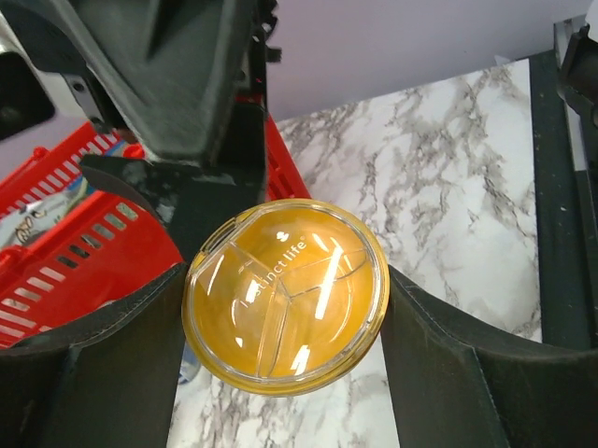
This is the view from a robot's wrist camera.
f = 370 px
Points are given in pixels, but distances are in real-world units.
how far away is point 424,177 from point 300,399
~31.0 cm
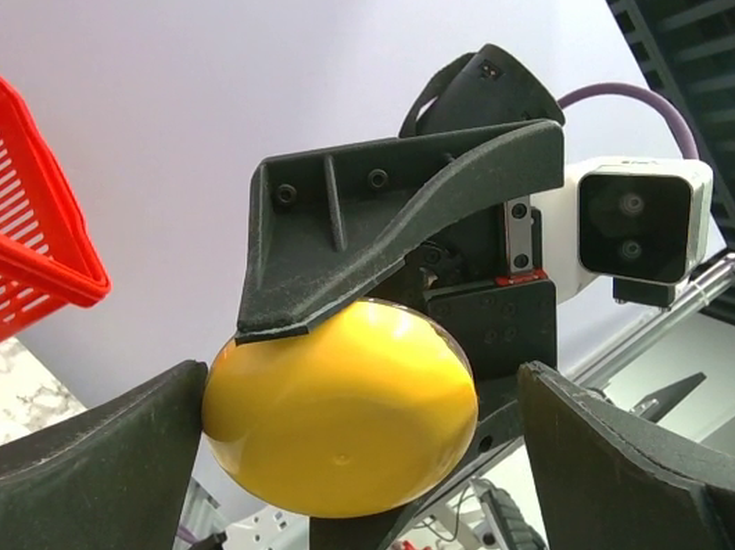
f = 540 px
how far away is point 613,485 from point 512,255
~13.0 cm
